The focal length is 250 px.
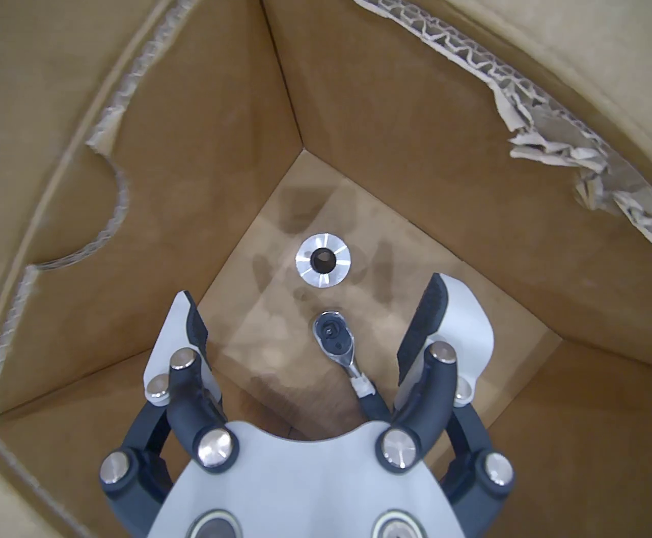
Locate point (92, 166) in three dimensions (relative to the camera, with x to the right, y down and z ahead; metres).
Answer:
(-0.085, -0.041, 0.089)

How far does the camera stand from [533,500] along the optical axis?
15.0 cm

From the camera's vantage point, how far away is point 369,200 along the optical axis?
22.0 centimetres

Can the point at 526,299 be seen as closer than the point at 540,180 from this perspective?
No

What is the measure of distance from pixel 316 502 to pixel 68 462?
0.492ft

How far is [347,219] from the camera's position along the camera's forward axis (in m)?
0.222

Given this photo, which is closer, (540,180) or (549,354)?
(540,180)

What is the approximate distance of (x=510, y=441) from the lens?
0.195 m

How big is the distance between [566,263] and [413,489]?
13.8 centimetres

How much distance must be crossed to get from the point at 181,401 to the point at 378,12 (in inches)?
5.07

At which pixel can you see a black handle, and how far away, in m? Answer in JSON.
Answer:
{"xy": [338, 340], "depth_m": 0.205}

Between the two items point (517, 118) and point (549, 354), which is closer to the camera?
point (517, 118)

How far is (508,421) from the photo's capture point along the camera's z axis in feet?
0.685

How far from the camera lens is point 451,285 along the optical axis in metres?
0.091

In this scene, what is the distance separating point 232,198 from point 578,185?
0.606ft

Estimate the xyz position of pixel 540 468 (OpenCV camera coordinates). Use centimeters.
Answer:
(15.9, 13.6, 16.0)

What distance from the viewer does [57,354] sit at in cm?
12.4

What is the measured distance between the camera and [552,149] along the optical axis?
0.069m
